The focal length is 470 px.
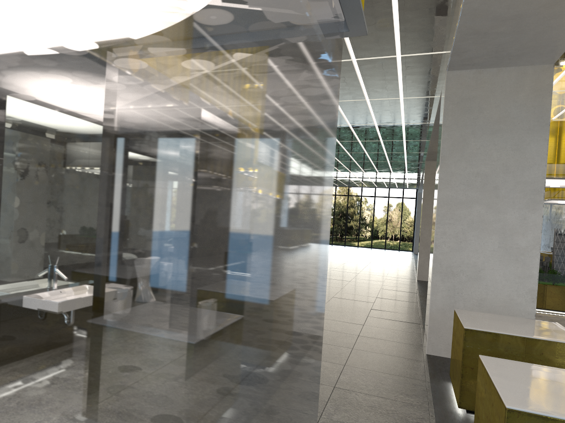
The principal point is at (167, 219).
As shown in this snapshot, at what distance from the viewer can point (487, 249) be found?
8.52 metres

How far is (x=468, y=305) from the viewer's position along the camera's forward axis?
8.64 meters

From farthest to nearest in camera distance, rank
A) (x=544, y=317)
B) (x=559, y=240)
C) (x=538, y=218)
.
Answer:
1. (x=559, y=240)
2. (x=544, y=317)
3. (x=538, y=218)

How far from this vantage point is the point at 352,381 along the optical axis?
7126 mm

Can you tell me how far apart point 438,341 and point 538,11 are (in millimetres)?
5698

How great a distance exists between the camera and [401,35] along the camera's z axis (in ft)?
28.4

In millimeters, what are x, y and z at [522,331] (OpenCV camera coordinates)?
(4509, 1445, 6002)

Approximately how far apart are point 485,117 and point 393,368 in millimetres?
4838

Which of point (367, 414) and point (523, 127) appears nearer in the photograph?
point (367, 414)

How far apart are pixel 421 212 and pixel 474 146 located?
45.3 ft

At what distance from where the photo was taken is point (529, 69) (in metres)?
8.27

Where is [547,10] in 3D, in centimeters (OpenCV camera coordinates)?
(500, -274, 619)

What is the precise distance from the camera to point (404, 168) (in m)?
28.7

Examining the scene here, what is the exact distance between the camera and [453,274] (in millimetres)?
8754

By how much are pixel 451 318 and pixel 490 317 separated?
2042 mm

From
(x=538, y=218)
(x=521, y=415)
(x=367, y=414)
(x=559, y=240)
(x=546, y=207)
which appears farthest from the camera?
(x=546, y=207)

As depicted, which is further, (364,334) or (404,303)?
(404,303)

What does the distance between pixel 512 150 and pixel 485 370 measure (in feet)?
18.9

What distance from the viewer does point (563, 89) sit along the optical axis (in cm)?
1122

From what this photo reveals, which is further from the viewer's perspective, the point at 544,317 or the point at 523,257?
the point at 544,317

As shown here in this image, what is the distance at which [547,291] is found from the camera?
14.7 meters

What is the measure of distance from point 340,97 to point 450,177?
17.0ft

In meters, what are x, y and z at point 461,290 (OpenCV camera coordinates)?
(5.41, 1.33, 8.69)
